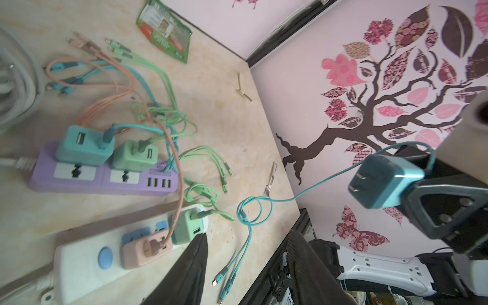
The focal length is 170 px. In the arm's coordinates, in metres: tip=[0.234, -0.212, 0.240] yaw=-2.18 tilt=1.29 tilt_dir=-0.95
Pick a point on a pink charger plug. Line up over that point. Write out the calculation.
Pink charger plug: at (141, 251)
Spot straight below the gripper: (111, 269)
Gap right in the image ≈ 0.008 m
Gap up in the image ≈ 0.013 m
Image right, in the arm's axes = (cos(yaw), sin(yaw)) = (cos(-2.18), sin(-2.18)) = (-0.572, -0.820)
Image up, in the arm's axes = (-sin(yaw), cos(yaw)) = (0.820, -0.572)
Move = gap right * image right + gap up * image up = 0.008 * (-0.572, -0.820) + 0.013 * (0.820, -0.572) = (0.006, -0.014) m
Goal = tip + move = (0.234, -0.212) + (0.006, -0.014) = (0.240, -0.226) m
Length of the move = sqrt(0.006^2 + (-0.014)^2) = 0.015 m
Lined up before moving (within 0.02 m)? 0.015 < 0.02, so yes
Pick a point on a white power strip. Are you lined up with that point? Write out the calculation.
White power strip: at (80, 276)
Spot straight below the gripper: (111, 269)
Gap right in the image ≈ -0.026 m
Gap up in the image ≈ -0.007 m
Image right, in the arm's axes = (cos(yaw), sin(yaw)) = (cos(-2.18), sin(-2.18)) = (-0.572, -0.820)
Image up, in the arm's axes = (-sin(yaw), cos(yaw)) = (0.820, -0.572)
Move = gap right * image right + gap up * image up = -0.026 * (-0.572, -0.820) + (-0.007) * (0.820, -0.572) = (0.009, 0.025) m
Goal = tip + move = (0.234, -0.212) + (0.009, 0.025) = (0.243, -0.187) m
Length of the move = sqrt(0.009^2 + 0.025^2) = 0.027 m
Lined up (within 0.02 m)? 0.027 >= 0.02, so no
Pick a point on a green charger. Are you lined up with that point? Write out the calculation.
Green charger: at (136, 155)
Spot straight below the gripper: (111, 269)
Gap right in the image ≈ -0.036 m (measured in the arm's xy plane; from this camera angle, the point appears right of the landing spot)
Gap up in the image ≈ 0.104 m
Image right, in the arm's axes = (cos(yaw), sin(yaw)) = (cos(-2.18), sin(-2.18)) = (-0.572, -0.820)
Image up, in the arm's axes = (-sin(yaw), cos(yaw)) = (0.820, -0.572)
Move = gap right * image right + gap up * image up = -0.036 * (-0.572, -0.820) + 0.104 * (0.820, -0.572) = (0.106, -0.030) m
Goal = tip + move = (0.234, -0.212) + (0.106, -0.030) = (0.340, -0.242) m
Length of the move = sqrt(0.106^2 + (-0.030)^2) = 0.110 m
Lined up (within 0.02 m)? 0.110 >= 0.02, so no
